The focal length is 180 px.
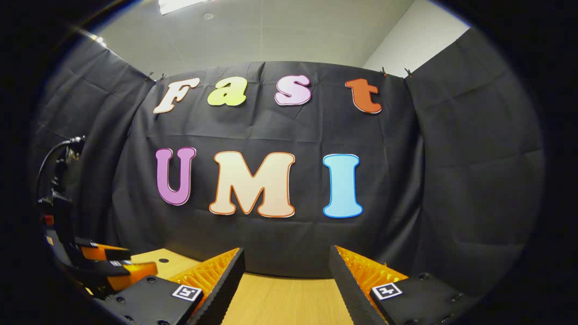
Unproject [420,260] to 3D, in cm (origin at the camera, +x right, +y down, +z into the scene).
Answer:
(68.4, 55.1, 54.2)

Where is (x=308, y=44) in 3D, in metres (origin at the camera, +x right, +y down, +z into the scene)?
(0.266, -1.870, 1.856)

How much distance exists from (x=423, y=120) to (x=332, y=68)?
66.7 cm

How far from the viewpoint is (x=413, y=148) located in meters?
0.75

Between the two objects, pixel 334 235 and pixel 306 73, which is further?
pixel 306 73

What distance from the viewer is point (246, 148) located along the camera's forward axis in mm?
772

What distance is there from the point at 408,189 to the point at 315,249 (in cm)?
56.2

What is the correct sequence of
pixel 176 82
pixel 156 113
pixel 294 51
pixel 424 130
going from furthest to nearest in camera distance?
1. pixel 294 51
2. pixel 176 82
3. pixel 156 113
4. pixel 424 130

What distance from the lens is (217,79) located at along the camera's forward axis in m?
0.93

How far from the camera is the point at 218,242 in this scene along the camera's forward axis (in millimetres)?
661

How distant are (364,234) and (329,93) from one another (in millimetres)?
836

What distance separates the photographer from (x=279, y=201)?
27.64 inches

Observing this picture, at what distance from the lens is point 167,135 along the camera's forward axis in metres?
0.79

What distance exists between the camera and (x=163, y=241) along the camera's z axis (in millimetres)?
670

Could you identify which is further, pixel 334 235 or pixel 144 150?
pixel 144 150

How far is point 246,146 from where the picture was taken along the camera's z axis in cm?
77.8

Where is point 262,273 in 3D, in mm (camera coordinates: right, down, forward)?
(-125, 587, 642)

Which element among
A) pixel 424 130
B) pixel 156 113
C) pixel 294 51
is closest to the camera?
pixel 424 130

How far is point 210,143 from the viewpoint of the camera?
2.537ft

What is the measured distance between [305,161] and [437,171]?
0.68 metres

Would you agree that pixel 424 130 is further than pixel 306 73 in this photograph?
No

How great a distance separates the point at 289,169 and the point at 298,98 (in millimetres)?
445

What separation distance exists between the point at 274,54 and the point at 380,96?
1986 millimetres
